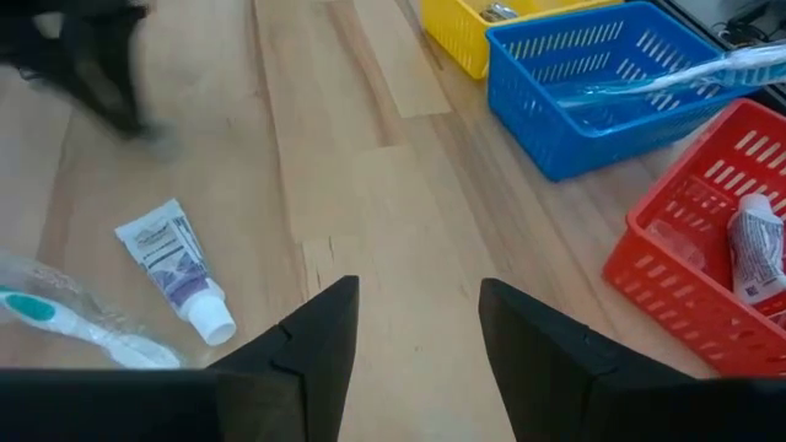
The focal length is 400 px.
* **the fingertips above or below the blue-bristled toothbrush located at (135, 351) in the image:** above
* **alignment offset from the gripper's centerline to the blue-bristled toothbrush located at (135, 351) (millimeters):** 124 left, 60 down
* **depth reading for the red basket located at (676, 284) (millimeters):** 189
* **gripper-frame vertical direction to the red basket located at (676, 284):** down
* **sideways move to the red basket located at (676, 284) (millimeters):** 126 right
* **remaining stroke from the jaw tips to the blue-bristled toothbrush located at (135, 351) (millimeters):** 50
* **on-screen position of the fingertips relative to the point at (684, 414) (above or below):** above
